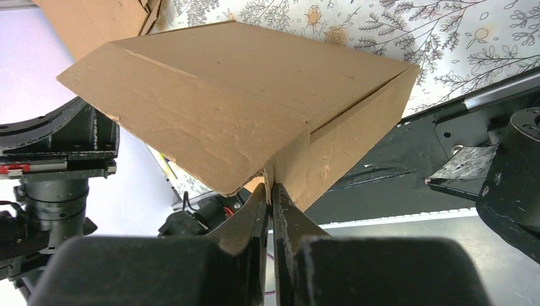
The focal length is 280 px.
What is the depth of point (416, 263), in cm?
3.1
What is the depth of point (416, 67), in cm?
24.3
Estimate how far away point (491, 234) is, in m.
0.30
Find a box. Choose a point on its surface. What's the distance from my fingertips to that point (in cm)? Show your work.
Where the fingertips would meet: pixel (271, 190), depth ≈ 14.9 cm
Box: pixel (255, 101), depth ≈ 16.5 cm
Forward = object depth - fingertip depth = 16.5 - 14.9 = 1.6 cm
Right of the fingertips ≈ -0.9 cm
Down from the fingertips ≈ -5.1 cm
Total distance = √(forward² + right² + down²) = √(1.6² + (-0.9)² + (-5.1)²) = 5.4 cm
